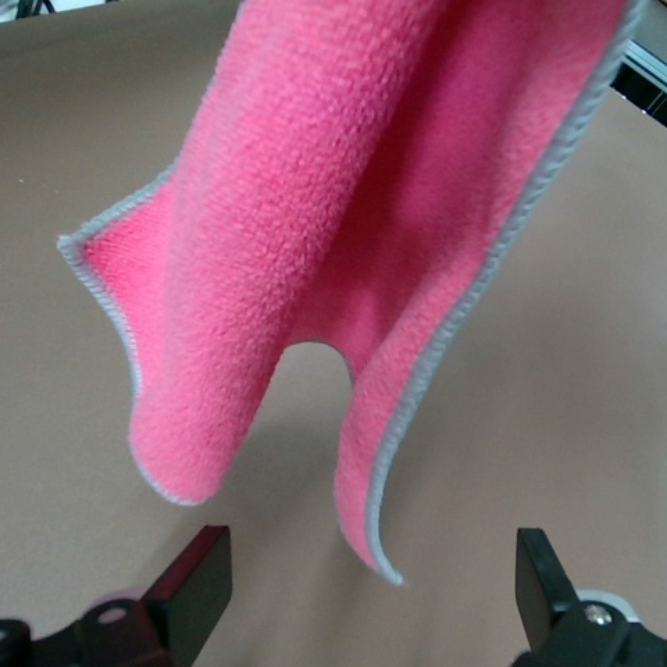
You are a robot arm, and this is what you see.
how far left or right do the fingers have to go to be in line with the pink towel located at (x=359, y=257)
Left 0.5 cm
Moving forward 4 cm along where it's aimed, does the hand stay short of the pink towel? True or false?
False
Which vertical way does the arm shift, in its camera's picture, to aim straight at the pink towel?
Up
